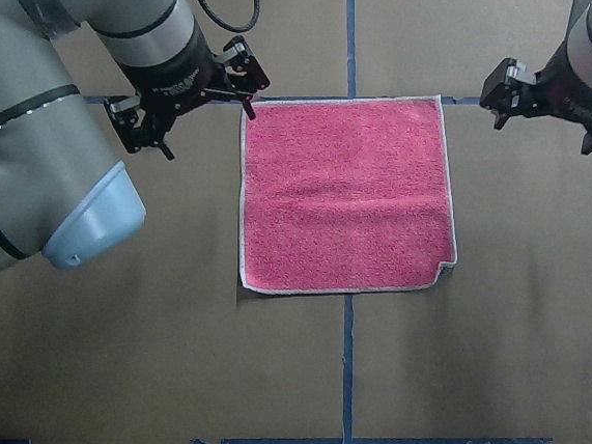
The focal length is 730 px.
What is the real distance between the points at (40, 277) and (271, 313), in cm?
26.4
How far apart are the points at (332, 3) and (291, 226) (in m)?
0.307
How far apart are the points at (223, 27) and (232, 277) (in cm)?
32.9
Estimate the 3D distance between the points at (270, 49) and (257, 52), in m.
0.016
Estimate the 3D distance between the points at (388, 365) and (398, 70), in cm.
36.5
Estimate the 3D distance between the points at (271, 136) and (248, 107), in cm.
14.4
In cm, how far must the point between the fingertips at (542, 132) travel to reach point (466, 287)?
19.9
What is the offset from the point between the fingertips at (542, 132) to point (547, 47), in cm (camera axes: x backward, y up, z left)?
-19.0, 12.3, -5.3
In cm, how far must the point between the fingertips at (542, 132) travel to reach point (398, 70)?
24.3
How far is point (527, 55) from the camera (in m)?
0.925
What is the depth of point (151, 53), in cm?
56.9
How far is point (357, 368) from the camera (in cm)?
78.4
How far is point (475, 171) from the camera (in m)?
0.863
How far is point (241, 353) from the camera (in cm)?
79.0
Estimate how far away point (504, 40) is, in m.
0.932
